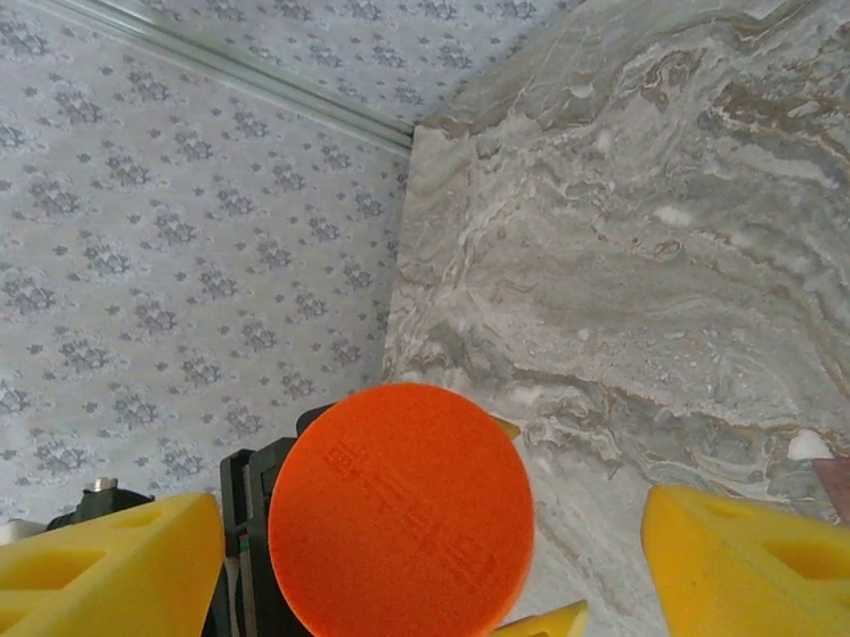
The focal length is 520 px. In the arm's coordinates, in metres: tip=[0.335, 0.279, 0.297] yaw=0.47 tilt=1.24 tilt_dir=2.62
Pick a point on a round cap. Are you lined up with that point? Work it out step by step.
Round cap: pixel (401, 512)
Spot straight below the gripper: (432, 515)
Gap right in the image ≈ 0.002 m
Gap up in the image ≈ 0.000 m
Image right, in the arm's axes = (cos(yaw), sin(yaw)) = (cos(0.47), sin(0.47)) = (0.892, 0.453)
Image up, in the arm's axes = (-sin(yaw), cos(yaw)) = (-0.453, 0.892)
Move = gap right * image right + gap up * image up = 0.002 * (0.892, 0.453) + 0.000 * (-0.453, 0.892) = (0.002, 0.001) m
Goal = tip + move = (0.335, 0.279) + (0.002, 0.001) = (0.337, 0.280) m
Distance to move = sqrt(0.002^2 + 0.001^2) = 0.002 m
Lined up (within 0.02 m)? 0.002 < 0.02, so yes
